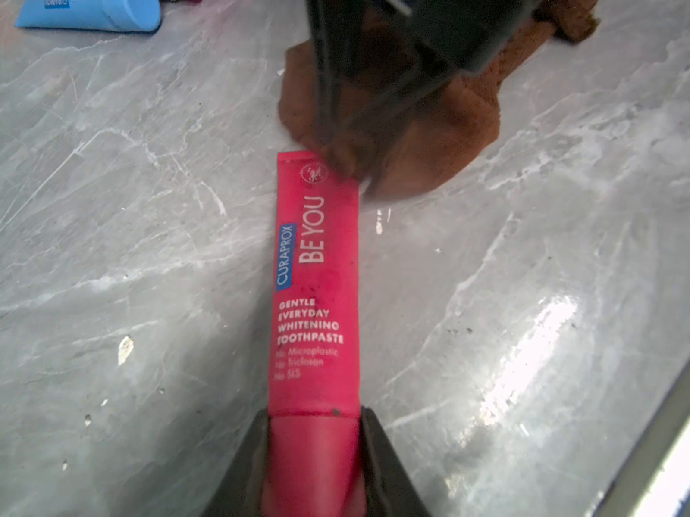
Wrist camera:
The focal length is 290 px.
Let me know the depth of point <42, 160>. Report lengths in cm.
18.7 cm
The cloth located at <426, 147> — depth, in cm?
13.3 cm
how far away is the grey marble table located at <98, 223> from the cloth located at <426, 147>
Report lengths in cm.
19.4 cm
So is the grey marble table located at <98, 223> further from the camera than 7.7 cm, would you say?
yes
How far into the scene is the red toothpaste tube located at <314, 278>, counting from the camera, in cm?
11.1 cm
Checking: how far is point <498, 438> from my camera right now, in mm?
120 mm
